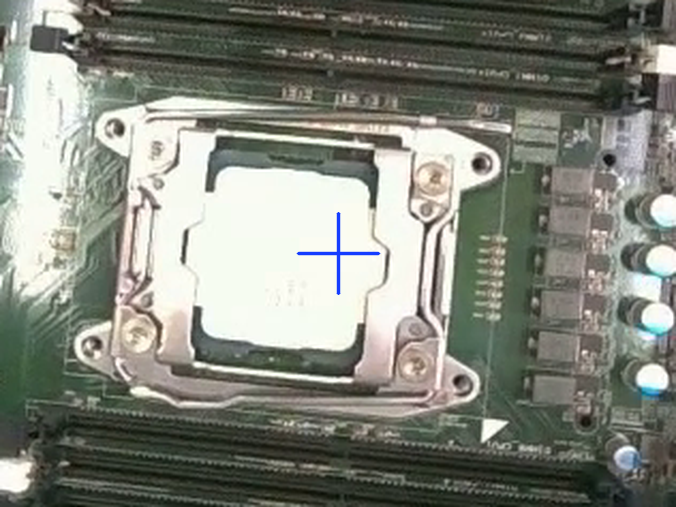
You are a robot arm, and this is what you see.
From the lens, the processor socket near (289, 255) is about 20.9 cm away.
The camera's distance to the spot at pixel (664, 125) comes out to 21.5 cm.
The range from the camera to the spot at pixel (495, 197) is 21.6 cm.
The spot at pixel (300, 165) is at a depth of 21.3 cm.
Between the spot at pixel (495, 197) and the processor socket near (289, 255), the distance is 5.4 cm.
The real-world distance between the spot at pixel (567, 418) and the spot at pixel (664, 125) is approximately 7.8 cm.
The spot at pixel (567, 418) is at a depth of 22.0 cm.
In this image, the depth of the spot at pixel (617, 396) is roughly 21.9 cm.
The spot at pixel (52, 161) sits 21.3 cm from the camera.
